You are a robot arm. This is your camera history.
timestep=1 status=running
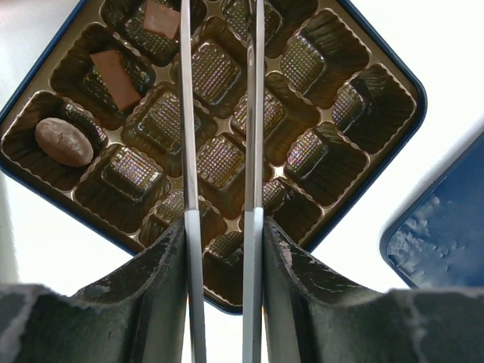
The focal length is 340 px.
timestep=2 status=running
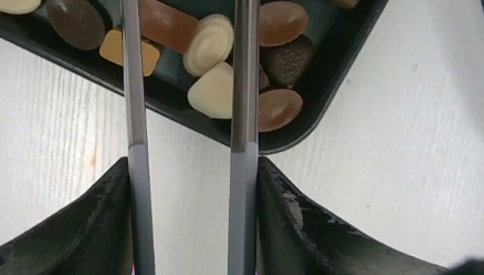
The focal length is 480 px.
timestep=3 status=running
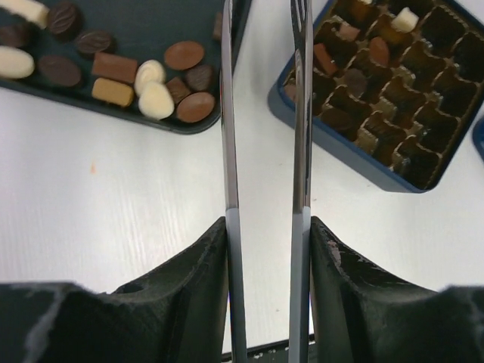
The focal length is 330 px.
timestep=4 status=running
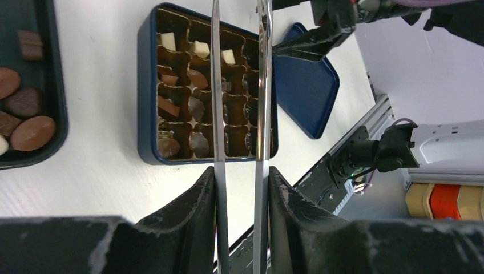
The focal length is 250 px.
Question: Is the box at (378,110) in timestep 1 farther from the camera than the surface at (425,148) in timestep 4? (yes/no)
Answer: No.

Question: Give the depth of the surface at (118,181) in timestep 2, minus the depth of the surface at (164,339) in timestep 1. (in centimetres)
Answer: 3.8 cm.

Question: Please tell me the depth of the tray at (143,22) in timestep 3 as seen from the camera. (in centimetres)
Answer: 32.7 cm.

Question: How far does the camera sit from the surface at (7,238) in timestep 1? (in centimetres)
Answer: 23.1 cm.

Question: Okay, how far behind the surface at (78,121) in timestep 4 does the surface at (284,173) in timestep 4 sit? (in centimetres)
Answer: 19.3 cm.

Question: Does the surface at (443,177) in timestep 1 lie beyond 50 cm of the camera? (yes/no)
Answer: No.

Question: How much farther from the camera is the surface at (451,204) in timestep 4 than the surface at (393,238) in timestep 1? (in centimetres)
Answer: 42.8 cm.

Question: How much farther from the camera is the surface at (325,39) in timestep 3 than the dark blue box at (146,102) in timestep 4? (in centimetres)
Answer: 4.9 cm.

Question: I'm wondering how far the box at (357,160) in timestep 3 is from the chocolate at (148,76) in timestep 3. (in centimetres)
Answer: 21.4 cm.

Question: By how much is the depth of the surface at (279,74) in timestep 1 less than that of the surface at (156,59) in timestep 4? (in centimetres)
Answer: 9.9 cm.

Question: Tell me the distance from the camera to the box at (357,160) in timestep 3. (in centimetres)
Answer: 31.1 cm.

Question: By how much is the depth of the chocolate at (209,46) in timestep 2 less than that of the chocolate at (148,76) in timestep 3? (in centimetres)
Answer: 4.4 cm.

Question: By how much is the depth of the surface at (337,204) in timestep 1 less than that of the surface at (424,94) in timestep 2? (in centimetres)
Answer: 10.2 cm.

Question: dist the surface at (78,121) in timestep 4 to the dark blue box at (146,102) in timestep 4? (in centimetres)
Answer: 7.5 cm.

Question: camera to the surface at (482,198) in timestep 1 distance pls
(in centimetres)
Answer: 29.4 cm.

